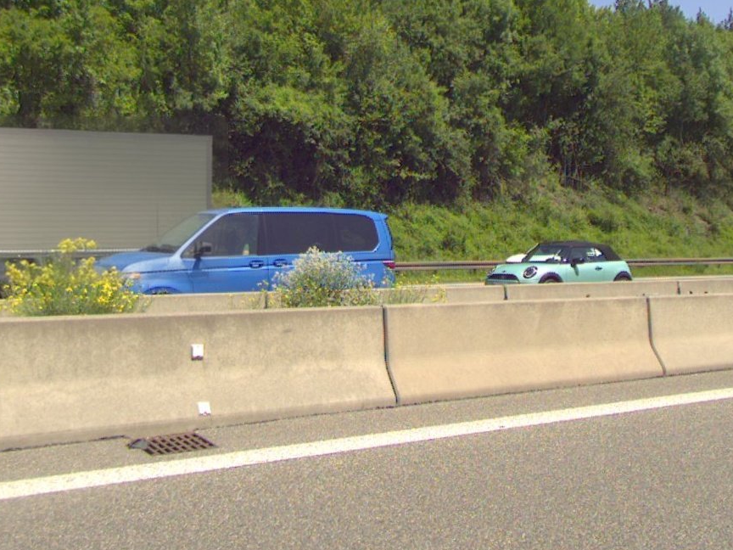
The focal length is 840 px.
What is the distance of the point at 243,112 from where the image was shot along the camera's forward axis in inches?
1468

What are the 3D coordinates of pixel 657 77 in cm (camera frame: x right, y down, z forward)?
(1901, -1250, 5573)

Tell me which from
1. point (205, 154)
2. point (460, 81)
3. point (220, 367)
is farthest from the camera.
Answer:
point (460, 81)

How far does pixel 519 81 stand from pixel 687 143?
14780 millimetres

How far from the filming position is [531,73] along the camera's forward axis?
47.6 m

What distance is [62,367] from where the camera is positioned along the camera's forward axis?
5786mm

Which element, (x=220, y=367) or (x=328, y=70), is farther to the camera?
(x=328, y=70)

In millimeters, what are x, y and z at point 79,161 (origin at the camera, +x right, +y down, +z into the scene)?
(-7084, -2670, 20036)

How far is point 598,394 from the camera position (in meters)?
7.83

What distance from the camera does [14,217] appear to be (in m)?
19.2

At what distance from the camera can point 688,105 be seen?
2137 inches

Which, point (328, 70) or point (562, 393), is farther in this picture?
point (328, 70)

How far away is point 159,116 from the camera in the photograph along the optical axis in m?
37.7

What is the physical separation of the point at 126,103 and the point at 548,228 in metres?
21.8

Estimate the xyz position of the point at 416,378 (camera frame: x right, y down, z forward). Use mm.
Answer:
(429, 863, 7393)

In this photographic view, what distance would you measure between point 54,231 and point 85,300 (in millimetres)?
13869

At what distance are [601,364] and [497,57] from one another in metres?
39.4

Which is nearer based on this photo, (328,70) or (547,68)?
(328,70)

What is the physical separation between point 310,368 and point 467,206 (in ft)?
115

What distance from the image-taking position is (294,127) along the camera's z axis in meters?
36.8

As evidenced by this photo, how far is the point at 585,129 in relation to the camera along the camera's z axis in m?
52.9

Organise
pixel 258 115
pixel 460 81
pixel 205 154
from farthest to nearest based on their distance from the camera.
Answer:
pixel 460 81, pixel 258 115, pixel 205 154

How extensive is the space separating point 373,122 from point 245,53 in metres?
7.21
